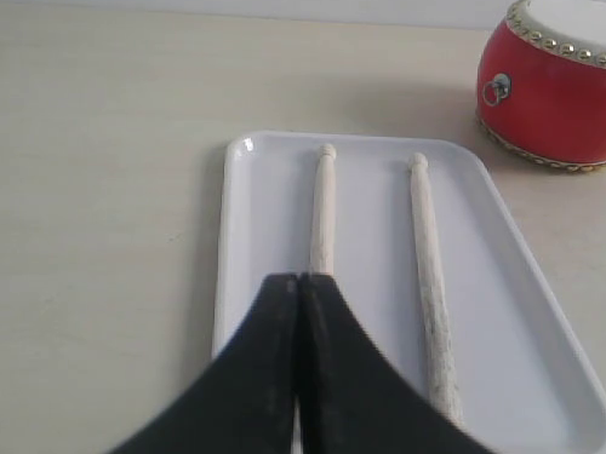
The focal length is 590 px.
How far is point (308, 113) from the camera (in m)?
0.511
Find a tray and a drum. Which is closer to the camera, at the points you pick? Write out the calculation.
Tray: at (373, 257), depth: about 37.7 cm
Drum: at (573, 88), depth: about 42.9 cm
Compare the depths: 37.7 < 42.9
Closer to the camera: tray
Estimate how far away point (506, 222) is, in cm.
40.8
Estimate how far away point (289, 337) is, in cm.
9.1
